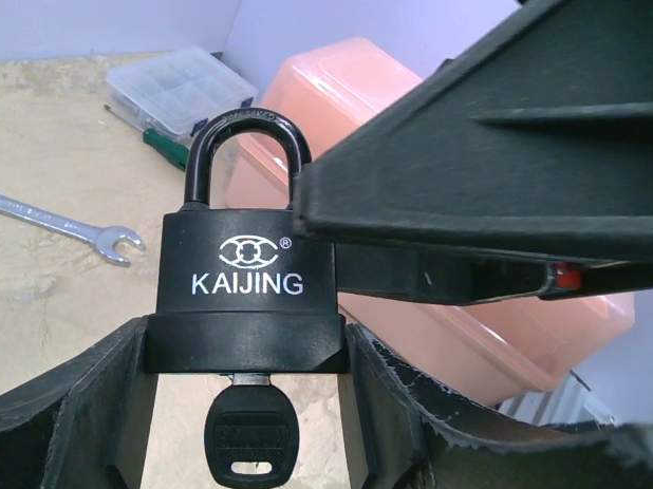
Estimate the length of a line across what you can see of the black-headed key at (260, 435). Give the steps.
Real span ≈ 2.5 cm
Endpoints: (204, 440), (298, 432)
Span in the image = √((298 - 204)² + (440 - 432)²) = 94 px
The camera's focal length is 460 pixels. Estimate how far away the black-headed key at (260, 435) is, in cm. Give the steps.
Depth = focal length · real span / span in the image = 460 · 2.5 / 94 = 12.2 cm
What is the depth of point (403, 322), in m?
0.503
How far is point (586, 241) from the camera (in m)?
0.078
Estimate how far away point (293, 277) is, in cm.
12.7
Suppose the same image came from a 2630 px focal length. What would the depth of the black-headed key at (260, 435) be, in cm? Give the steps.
Depth = focal length · real span / span in the image = 2630 · 2.5 / 94 = 69.9 cm
